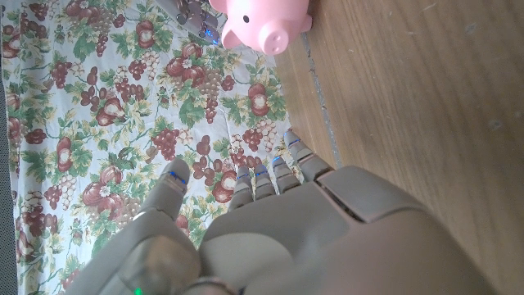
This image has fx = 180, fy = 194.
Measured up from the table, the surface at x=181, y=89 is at 11.8 inches.
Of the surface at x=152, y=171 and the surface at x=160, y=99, the surface at x=160, y=99 is lower.
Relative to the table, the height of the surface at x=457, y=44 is 0.0 inches.
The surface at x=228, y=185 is 8.6 inches above the table.
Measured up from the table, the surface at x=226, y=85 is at 6.4 inches.
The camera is 4.6 inches above the table.
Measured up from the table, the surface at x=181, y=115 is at 12.4 inches.
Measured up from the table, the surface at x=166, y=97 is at 13.7 inches.
